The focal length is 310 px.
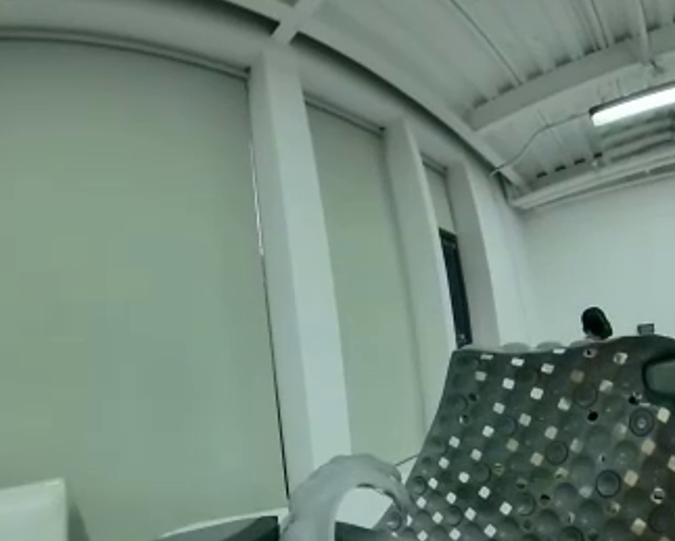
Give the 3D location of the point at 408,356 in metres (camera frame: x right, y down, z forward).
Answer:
(0.424, 0.484, 1.807)

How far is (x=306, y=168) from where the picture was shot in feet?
4.763

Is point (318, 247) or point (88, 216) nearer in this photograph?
point (88, 216)

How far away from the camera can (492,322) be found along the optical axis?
2468 millimetres

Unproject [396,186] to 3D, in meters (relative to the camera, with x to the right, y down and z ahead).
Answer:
(0.384, -0.554, 2.171)

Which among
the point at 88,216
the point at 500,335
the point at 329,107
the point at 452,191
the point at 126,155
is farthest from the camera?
the point at 452,191

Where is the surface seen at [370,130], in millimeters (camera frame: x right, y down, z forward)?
(233, -946, 2197)

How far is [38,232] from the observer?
2.522ft

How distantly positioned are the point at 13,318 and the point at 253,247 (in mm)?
911

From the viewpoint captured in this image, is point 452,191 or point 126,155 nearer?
point 126,155

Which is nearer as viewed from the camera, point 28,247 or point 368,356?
point 28,247

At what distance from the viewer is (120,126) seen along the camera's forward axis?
3.496 feet

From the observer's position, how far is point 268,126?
1423 millimetres

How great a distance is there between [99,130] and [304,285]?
983 millimetres

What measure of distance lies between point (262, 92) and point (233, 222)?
2.283 ft

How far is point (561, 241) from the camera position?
3.348m

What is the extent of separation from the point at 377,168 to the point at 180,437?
6.250ft

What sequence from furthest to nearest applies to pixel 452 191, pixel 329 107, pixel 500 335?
pixel 452 191 → pixel 500 335 → pixel 329 107

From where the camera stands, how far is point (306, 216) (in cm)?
135.8

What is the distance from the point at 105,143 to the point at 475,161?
2934mm

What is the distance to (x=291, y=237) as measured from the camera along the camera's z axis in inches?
49.95

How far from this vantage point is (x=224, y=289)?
116.6 cm

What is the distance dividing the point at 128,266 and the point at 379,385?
127.6cm
